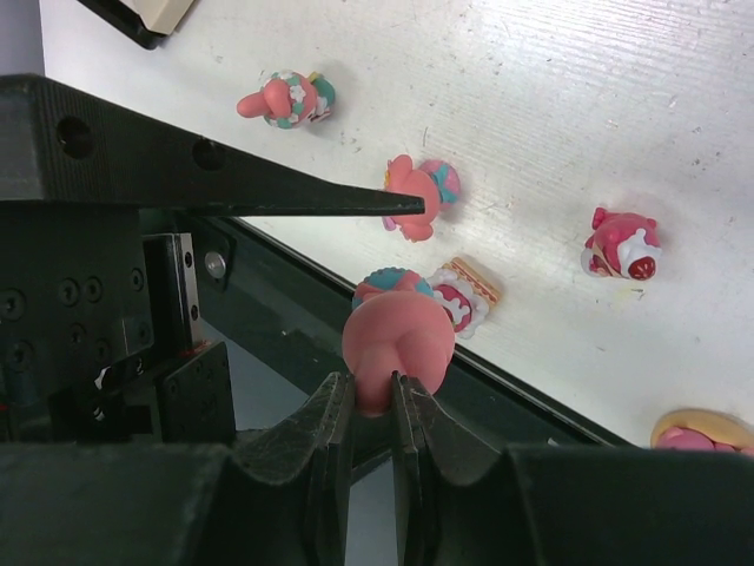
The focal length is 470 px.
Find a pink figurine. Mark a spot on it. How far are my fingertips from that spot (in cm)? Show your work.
Where the fingertips would meet: at (365, 340), depth ≈ 14.9 cm
Pink figurine: at (398, 329), depth ≈ 16.4 cm
Ahead = object depth - fingertip depth = 16.4 - 14.9 = 1.5 cm
Right of the fingertips ≈ 1.1 cm
Down from the fingertips ≈ -0.2 cm
Straight-line distance = sqrt(ahead^2 + right^2 + down^2) = sqrt(1.5^2 + 1.1^2 + (-0.2)^2) = 1.9 cm
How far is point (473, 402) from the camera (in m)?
0.40
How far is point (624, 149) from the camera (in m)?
0.28
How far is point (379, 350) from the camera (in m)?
0.15
